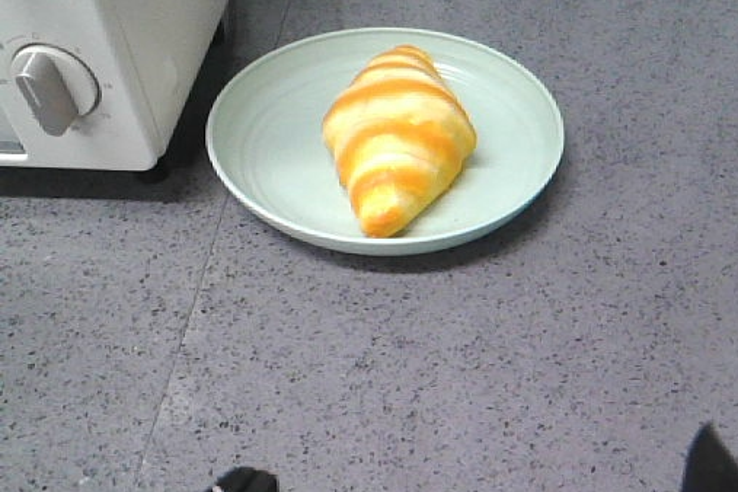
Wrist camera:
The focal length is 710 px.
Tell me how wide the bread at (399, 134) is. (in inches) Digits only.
2.9
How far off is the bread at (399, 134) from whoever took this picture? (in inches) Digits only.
14.5
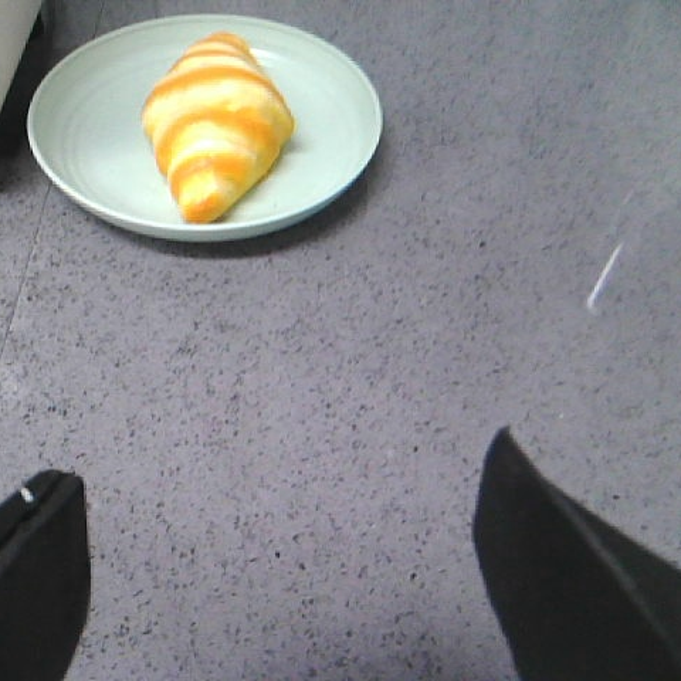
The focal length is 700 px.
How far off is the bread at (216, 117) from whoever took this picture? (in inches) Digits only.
14.2
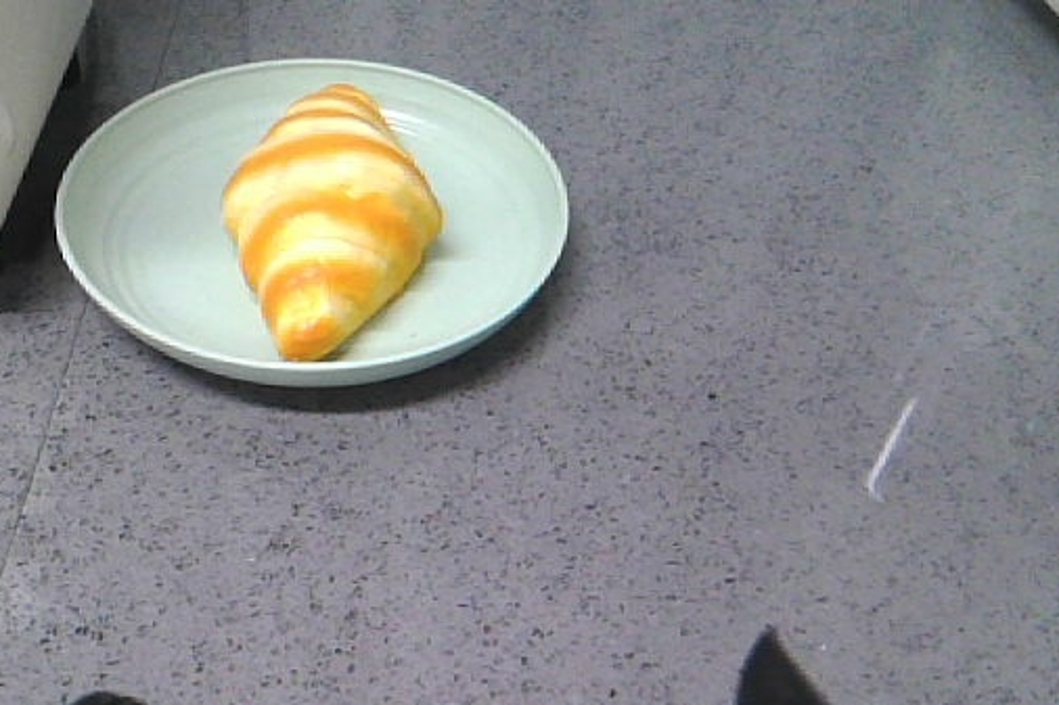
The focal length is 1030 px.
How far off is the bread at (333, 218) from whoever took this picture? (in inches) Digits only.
14.5
